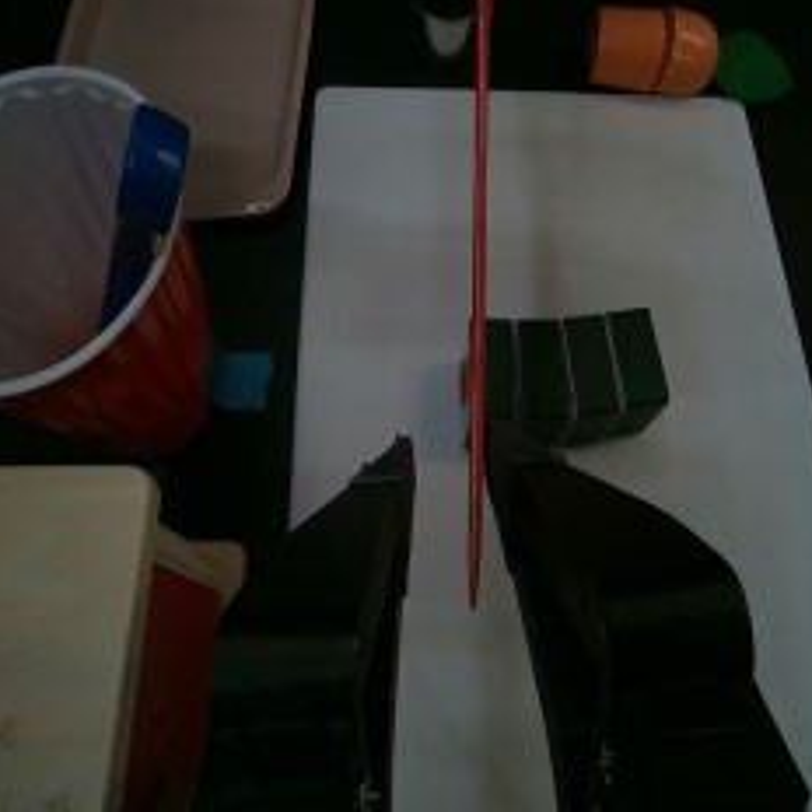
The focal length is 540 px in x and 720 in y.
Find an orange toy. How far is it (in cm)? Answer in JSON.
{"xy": [645, 47], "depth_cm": 33.5}
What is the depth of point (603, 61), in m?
0.34
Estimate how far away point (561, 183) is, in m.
0.33
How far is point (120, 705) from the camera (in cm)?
13.8
